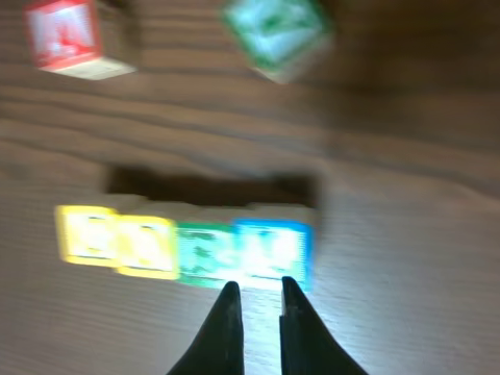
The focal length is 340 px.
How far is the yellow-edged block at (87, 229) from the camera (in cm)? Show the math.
Real span ≈ 2.9 cm
Edge pixels: (87, 206), (87, 264)
Span in the image = 264 - 206 = 58 px
Distance from the camera = focal length · real span / span in the image = 340 · 2.9 / 58 = 17.0 cm
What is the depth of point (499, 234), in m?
0.146
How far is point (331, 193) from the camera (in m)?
0.162
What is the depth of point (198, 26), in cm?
16.6
